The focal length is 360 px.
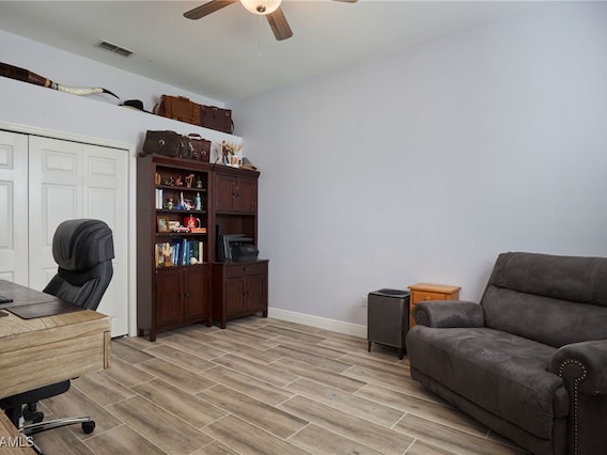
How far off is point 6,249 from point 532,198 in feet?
14.7

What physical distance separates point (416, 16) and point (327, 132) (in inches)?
59.0

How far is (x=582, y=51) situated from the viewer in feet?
8.88

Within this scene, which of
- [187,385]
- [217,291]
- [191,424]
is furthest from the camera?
[217,291]

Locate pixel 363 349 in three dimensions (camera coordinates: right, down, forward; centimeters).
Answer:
(59, 120, 352)

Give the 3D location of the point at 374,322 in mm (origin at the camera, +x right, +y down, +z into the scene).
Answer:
(674, 898, 3393)

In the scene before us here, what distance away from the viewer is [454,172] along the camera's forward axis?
130 inches

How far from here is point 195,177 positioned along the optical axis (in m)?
4.41

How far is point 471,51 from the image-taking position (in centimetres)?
323

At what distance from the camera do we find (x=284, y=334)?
157 inches

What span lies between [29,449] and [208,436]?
5.14ft

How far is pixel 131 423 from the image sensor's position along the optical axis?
2167 mm

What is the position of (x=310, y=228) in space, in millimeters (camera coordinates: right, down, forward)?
(85, 7, 4379)

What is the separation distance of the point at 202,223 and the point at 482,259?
10.2ft

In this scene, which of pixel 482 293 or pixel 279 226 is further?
pixel 279 226

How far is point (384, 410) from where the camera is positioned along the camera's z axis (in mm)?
2347

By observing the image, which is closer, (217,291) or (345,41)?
(345,41)

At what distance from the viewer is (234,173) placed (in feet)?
15.0

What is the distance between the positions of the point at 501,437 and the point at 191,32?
3950 millimetres

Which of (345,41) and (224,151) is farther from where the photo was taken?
(224,151)

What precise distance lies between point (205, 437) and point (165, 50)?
354 cm

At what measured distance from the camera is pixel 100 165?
12.3 ft

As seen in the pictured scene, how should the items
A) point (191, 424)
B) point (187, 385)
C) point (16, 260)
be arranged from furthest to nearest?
point (16, 260), point (187, 385), point (191, 424)
